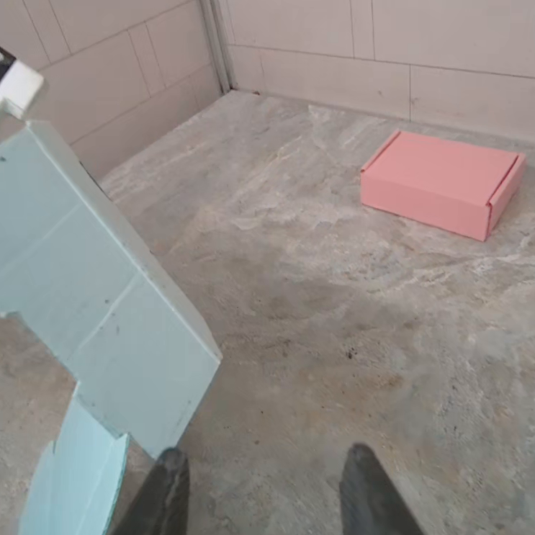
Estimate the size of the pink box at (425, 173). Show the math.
Real size ≈ 15.9 cm
Opposite edges: (371, 157), (509, 199)
Size in pixels = √((509 - 371)² + (199 - 157)²) = 144 px
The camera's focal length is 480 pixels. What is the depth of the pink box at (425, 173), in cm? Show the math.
Distance = focal length × real size / size in pixels = 480 × 15.9 / 144 = 53.0 cm
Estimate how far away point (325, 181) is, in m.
0.657
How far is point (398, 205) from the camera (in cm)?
56.9
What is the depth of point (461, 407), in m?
0.382
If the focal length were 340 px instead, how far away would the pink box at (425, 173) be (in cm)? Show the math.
Distance = focal length × real size / size in pixels = 340 × 15.9 / 144 = 37.5 cm
